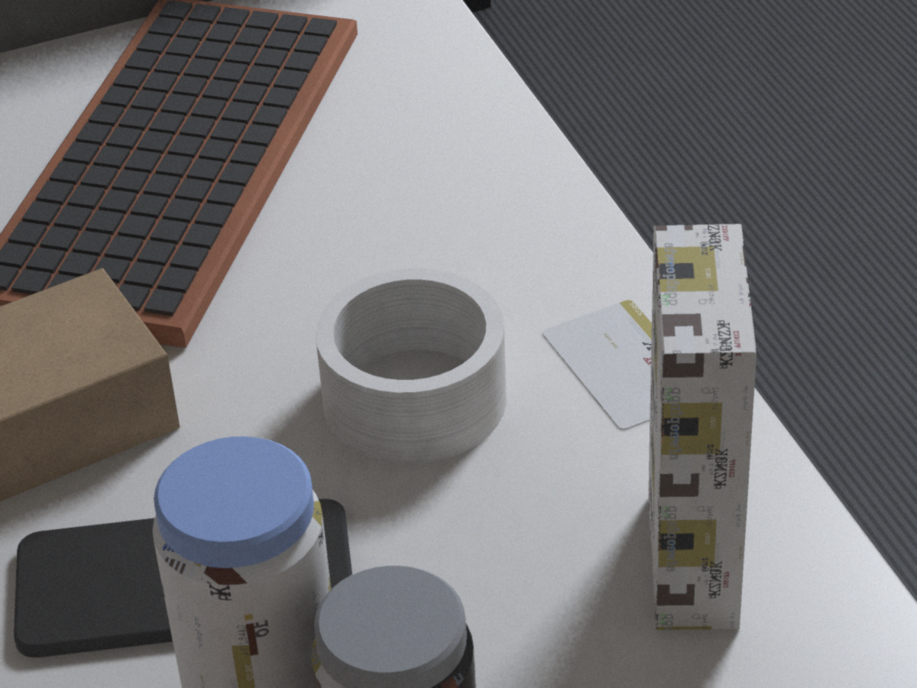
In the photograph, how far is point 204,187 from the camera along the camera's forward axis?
1.255 meters

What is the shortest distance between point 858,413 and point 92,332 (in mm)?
1319

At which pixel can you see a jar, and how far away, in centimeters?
(241, 563), 89.0 centimeters

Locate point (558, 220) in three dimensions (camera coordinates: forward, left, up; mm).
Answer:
(1247, -56, 69)

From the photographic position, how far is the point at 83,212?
1243 mm

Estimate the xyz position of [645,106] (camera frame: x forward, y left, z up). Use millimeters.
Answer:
(2708, -226, 287)

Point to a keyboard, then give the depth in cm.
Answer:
(175, 158), 127.7 cm

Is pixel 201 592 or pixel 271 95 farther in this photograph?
pixel 271 95

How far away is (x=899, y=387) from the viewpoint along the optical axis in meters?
2.317

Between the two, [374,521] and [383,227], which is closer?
[374,521]

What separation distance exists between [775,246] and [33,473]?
1517 mm

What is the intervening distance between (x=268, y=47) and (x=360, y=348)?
0.930ft

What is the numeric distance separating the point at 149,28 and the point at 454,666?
616 millimetres

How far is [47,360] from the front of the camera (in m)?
1.100

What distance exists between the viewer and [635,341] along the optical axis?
3.830ft

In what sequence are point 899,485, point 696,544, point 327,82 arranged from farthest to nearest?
point 899,485 > point 327,82 > point 696,544

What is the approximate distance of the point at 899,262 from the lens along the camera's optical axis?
246.8 centimetres

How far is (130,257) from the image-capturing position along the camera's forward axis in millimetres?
1212

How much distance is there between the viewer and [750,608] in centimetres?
102.7
